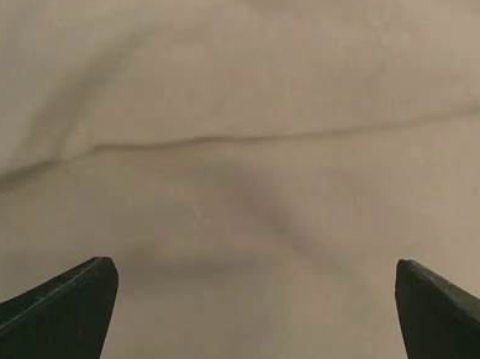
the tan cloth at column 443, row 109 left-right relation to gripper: right
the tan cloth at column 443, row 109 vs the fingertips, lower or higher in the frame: higher
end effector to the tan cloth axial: 4.9 in
